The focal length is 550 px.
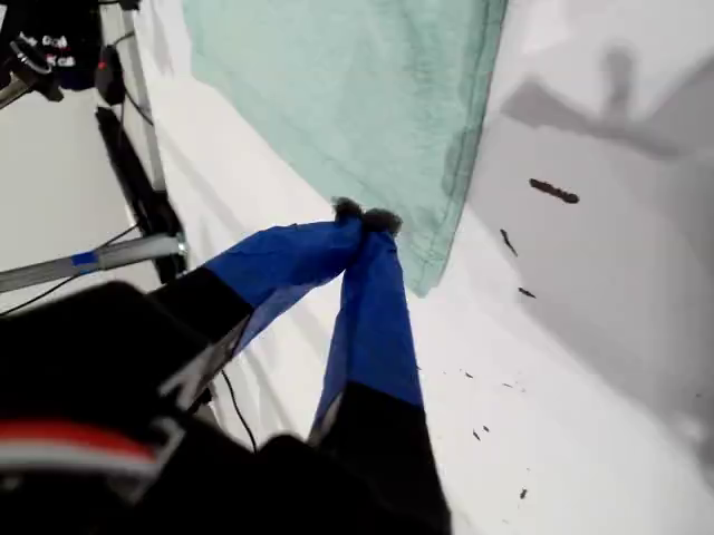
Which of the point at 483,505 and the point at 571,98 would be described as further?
the point at 483,505

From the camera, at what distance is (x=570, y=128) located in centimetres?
14.9

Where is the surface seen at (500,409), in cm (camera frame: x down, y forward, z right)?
(5.4, 20.9, 5.6)

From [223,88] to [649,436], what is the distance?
327mm

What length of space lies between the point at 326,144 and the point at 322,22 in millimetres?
58

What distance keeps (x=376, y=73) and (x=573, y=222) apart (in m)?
0.11

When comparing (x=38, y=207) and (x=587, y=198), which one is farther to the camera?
(x=38, y=207)

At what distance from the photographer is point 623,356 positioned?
0.15m

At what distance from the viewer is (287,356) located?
406mm

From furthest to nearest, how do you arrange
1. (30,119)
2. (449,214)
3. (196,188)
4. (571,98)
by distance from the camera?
(30,119) > (196,188) > (449,214) > (571,98)

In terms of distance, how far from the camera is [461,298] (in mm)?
212

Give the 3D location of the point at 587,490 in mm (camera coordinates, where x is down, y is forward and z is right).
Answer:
(73, 180, 76)

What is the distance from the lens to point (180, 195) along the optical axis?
56.0cm

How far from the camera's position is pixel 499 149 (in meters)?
0.17

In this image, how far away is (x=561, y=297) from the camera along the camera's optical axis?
16.8cm

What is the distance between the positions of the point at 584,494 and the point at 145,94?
0.56m

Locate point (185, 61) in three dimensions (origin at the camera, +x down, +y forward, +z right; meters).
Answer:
(-0.162, 0.431, -0.131)

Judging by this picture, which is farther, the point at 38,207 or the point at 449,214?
the point at 38,207

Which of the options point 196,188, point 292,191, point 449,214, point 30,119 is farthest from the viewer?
point 30,119

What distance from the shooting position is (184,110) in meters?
0.47

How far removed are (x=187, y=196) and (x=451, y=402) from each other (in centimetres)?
38.4

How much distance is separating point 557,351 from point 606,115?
0.07 metres

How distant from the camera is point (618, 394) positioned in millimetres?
159
